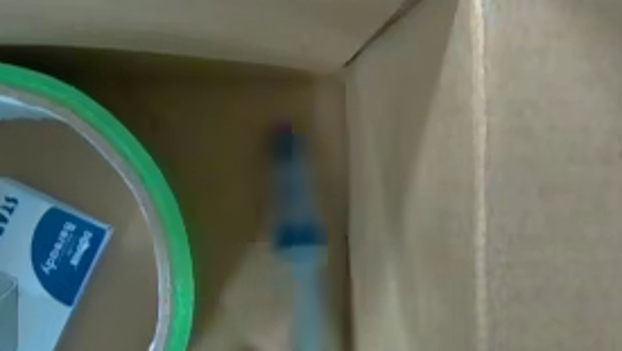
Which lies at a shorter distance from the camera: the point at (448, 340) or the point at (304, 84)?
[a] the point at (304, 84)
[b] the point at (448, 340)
b
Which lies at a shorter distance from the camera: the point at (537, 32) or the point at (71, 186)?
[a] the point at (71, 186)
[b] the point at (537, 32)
b
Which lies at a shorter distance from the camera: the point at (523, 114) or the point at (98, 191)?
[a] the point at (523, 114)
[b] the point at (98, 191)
a
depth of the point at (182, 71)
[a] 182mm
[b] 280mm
a
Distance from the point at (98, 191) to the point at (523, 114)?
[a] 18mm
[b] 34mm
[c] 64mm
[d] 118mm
d
